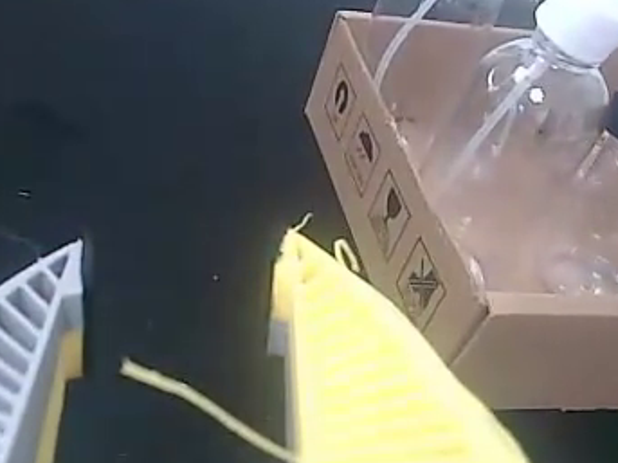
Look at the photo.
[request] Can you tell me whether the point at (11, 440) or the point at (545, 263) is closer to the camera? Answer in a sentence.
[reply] Between the point at (11, 440) and the point at (545, 263), the one more in the foreground is the point at (11, 440).
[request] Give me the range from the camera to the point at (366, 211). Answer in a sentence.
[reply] Along the camera's viewing axis, the point at (366, 211) is 317 millimetres out.
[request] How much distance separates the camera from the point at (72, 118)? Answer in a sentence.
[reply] Along the camera's viewing axis, the point at (72, 118) is 336 millimetres out.
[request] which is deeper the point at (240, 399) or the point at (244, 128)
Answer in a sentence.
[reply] As for the point at (240, 399) and the point at (244, 128), the farther away is the point at (244, 128).
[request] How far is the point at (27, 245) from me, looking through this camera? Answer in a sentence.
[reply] Seen from the camera, the point at (27, 245) lies at a depth of 280 millimetres.
